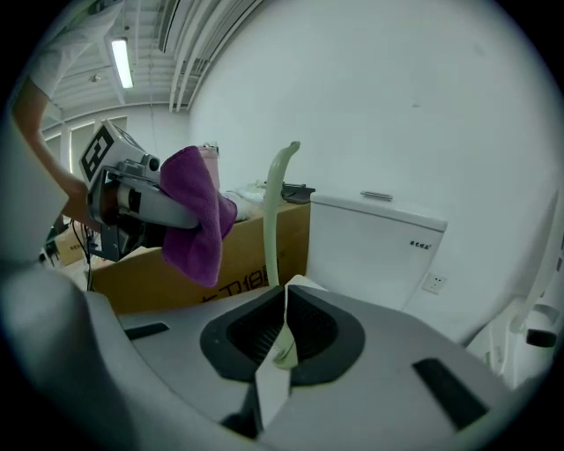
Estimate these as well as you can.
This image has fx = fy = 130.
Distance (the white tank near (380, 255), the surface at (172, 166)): 400mm
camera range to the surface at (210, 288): 330mm
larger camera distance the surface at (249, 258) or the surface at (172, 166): The surface at (249, 258)
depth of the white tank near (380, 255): 279mm
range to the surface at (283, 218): 481mm
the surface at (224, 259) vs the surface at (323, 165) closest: The surface at (224, 259)
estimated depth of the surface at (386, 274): 274mm
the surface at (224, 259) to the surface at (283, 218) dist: 244mm
